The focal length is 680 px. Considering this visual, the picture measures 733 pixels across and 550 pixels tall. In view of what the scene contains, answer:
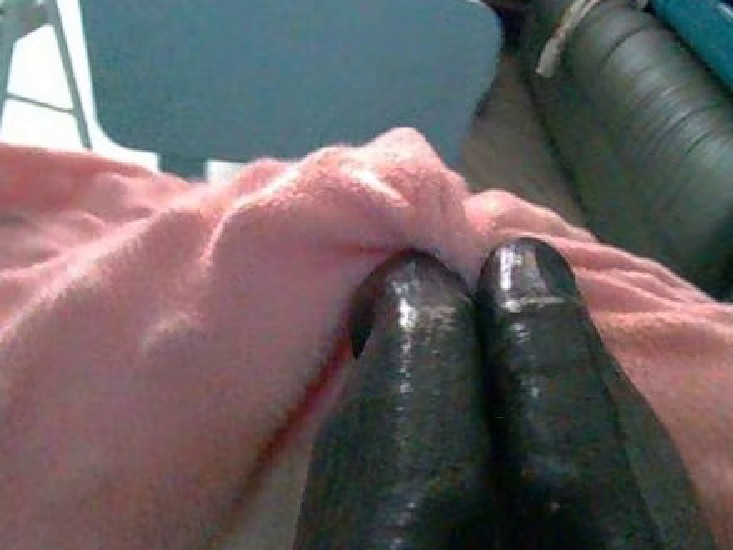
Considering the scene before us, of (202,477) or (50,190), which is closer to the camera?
(202,477)

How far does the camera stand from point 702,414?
0.090m

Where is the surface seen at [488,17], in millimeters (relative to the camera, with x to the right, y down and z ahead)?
(109, -230, 583)

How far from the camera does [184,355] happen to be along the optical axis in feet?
0.298

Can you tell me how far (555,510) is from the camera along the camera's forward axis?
57 mm

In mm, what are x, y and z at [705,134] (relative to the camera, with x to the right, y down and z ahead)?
(514, -213, 976)

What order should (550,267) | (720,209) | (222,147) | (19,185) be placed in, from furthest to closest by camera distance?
(720,209) → (222,147) → (19,185) → (550,267)

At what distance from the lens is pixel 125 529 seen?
8.4cm

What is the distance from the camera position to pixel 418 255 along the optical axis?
0.091 metres

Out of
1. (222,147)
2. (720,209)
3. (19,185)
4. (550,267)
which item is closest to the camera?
(550,267)

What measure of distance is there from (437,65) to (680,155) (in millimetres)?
576

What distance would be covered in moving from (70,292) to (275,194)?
31 mm

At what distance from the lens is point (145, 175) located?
0.186m

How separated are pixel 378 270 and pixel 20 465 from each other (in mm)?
50

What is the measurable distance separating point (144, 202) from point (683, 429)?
0.456 feet

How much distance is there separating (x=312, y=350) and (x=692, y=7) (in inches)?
50.72

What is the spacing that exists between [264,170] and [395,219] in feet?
0.130

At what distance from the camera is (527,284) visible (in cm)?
8.1

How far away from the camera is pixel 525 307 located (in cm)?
7.6

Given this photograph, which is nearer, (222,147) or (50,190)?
(50,190)

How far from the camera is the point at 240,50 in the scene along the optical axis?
1.884 ft

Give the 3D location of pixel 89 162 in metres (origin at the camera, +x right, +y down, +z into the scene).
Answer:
(-0.076, -0.031, 0.188)

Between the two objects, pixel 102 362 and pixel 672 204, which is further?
pixel 672 204
